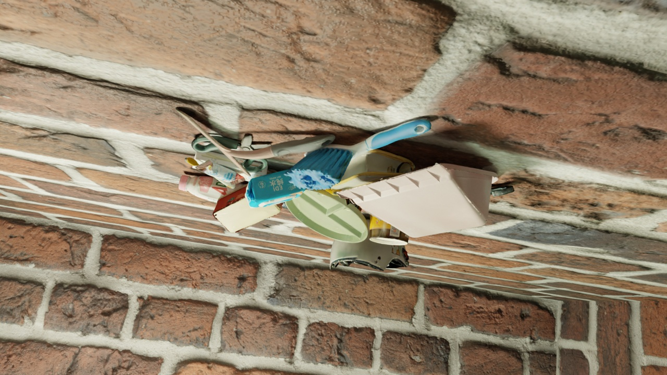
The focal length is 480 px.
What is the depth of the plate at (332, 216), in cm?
120.2
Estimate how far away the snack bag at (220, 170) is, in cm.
102.9
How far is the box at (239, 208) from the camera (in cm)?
117.6
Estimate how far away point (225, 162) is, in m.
1.058
